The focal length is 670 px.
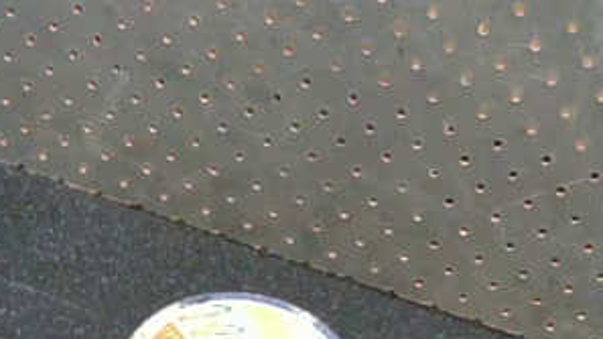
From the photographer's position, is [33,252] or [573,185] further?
[33,252]

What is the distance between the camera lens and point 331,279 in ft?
1.243

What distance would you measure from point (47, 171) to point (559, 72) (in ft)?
0.966

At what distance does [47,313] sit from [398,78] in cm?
20.2

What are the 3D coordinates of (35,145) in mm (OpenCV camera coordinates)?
(-155, -13, 407)

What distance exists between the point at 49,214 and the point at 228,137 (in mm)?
109

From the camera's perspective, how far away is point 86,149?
39.9 cm

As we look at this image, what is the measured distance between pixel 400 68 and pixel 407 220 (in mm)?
82

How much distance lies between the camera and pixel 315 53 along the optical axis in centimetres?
34.2

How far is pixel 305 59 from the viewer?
0.345 meters

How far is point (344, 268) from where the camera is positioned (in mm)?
378

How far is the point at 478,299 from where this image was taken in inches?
14.18

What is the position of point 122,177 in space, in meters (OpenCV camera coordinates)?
(-0.103, 0.005, 0.399)

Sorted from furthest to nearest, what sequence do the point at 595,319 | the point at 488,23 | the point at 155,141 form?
the point at 155,141 > the point at 595,319 > the point at 488,23

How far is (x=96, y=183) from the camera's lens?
1.327 ft

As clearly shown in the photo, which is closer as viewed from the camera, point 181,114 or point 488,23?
point 488,23

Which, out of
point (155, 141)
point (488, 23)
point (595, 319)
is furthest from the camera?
point (155, 141)

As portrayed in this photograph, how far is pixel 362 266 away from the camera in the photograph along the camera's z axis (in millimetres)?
374

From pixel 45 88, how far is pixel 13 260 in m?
0.104

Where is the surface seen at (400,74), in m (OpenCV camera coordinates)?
(0.050, -0.047, 0.333)

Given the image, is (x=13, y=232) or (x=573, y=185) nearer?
(x=573, y=185)

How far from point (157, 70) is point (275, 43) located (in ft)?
0.225

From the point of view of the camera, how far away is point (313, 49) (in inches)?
13.45
